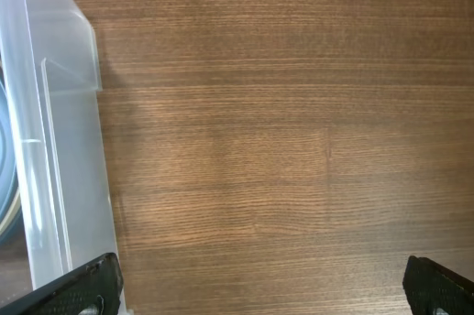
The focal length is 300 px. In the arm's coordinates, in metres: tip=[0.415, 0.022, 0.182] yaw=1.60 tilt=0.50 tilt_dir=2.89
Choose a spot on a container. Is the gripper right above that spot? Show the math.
Container: pixel (46, 32)
Where the gripper would land: (242, 206)
Error right in the picture ≈ -0.116 m
Error up in the picture ≈ 0.109 m
Picture right, in the arm's axes = (cos(yaw), sin(yaw)) = (cos(1.60), sin(1.60)) = (-0.029, 1.000)
Picture up, in the arm's axes = (-sin(yaw), cos(yaw)) = (-1.000, -0.029)
Move = error right · picture right + error up · picture up = -0.116 · (-0.029, 1.000) + 0.109 · (-1.000, -0.029) = (-0.106, -0.119) m
Target = tip + move = (0.415, 0.022) + (-0.106, -0.119) = (0.309, -0.097) m
Length of the move = √((-0.106)² + (-0.119)²) = 0.159 m
Lined up (within 0.02 m)? 0.159 ≥ 0.02, so no
